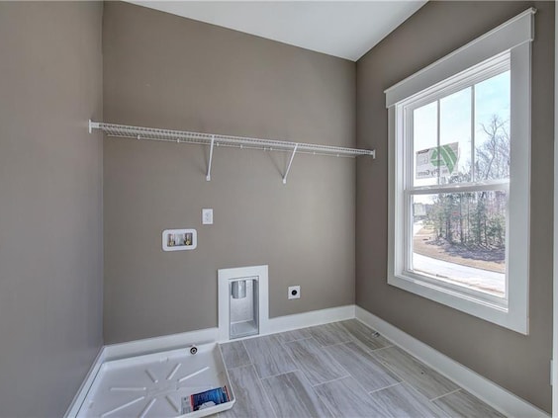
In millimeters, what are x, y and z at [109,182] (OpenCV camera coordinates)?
(-1180, -187, 1958)

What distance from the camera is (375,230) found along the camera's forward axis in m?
2.39

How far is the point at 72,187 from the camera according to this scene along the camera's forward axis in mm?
1416

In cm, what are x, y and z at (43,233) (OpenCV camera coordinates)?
(-93, 10, 112)

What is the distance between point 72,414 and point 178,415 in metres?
0.51

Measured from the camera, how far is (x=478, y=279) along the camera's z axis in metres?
1.58

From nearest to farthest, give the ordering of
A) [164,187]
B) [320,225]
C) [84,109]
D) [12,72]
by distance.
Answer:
1. [12,72]
2. [84,109]
3. [164,187]
4. [320,225]

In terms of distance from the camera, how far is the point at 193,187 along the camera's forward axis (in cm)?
214

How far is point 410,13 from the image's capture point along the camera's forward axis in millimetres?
1951

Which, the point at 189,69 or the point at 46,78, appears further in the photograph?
the point at 189,69

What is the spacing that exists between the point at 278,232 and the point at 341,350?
106 centimetres

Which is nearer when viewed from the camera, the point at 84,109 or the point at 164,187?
the point at 84,109

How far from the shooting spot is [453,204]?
1.75 metres

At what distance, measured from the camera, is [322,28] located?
2.19 m

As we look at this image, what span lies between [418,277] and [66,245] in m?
2.20

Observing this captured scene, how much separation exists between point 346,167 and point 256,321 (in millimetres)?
1652

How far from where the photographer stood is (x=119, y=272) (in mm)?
1977

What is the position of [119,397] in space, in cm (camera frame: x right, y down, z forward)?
(-91, 108, 160)

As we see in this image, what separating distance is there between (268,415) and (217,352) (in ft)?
2.30

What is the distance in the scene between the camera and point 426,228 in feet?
6.45

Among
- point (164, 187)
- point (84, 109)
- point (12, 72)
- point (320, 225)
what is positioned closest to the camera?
point (12, 72)

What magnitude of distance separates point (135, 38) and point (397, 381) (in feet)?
9.73
